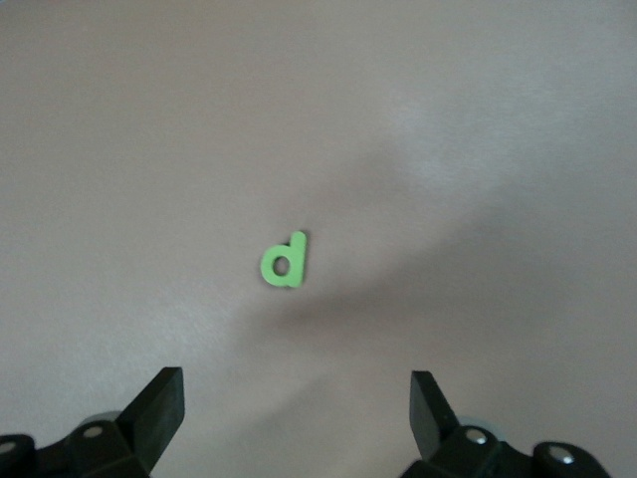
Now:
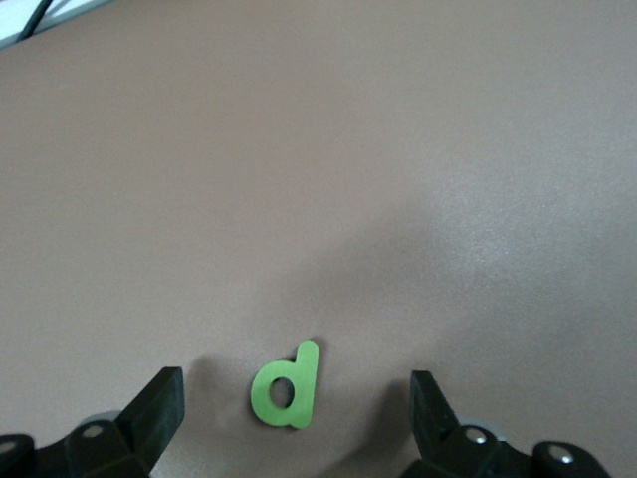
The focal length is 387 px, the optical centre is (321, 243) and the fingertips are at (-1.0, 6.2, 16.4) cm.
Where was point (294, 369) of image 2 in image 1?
[289, 250]
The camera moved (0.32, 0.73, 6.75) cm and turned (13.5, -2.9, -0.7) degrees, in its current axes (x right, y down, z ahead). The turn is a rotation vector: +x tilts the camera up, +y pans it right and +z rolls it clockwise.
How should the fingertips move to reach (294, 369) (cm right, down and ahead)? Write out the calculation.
In image 1: (289, 250)
Lens distortion: small
Corrected for the turn = (289, 250) rotated by (-13.5, 2.9, 0.7) degrees = (307, 343)
Disparity in y = 343 - 369 = -26 px
Pixels from centre = 343 - 243 = 100 px
Depth = (focal length * move down - pixels from centre * move ahead) / disparity = (387 * 0.73 - 100 * 6.75) / (-26) = (282.51 - 675) / (-26) = -392.49 / (-26) = 15.1 cm
Right of the camera = (x - centre x) * depth / focal length = (294 - 321) * 15.1 / 387 = -1.1 cm
Down from the camera = (y - centre y) * depth / focal length = (369 - 243) * 15.1 / 387 = 4.9 cm
From the fingertips = (right, down, depth) - fingertips = (-1.1, 4.9, 15.1) - (-1.0, 6.2, 16.4) = (-0.1, -1.3, -1.3) cm
Would closing now pinch that exact spot? maybe
